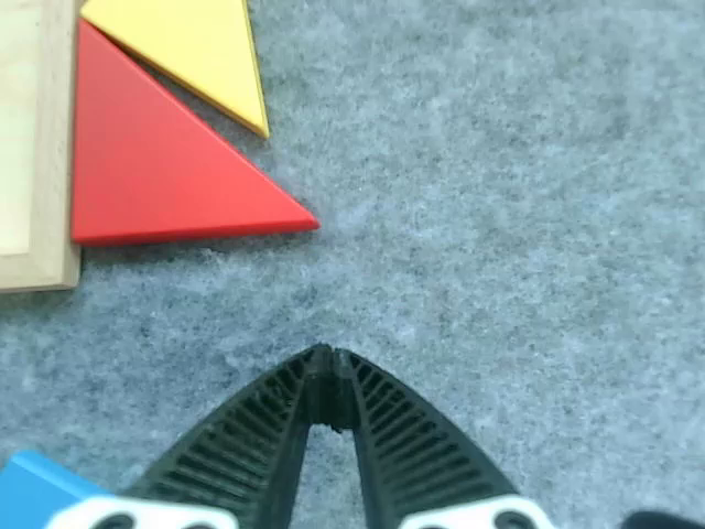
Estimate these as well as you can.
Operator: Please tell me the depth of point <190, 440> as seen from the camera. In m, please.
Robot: Close to 0.089 m.
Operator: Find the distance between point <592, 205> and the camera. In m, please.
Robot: 0.142 m, roughly.
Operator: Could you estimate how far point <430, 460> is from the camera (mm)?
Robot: It's roughly 88 mm from the lens.
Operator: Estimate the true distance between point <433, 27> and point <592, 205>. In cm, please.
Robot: Around 7.1 cm, point to point.
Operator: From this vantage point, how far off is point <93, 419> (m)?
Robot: Depth: 0.135 m.
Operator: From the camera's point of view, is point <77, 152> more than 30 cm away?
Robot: No
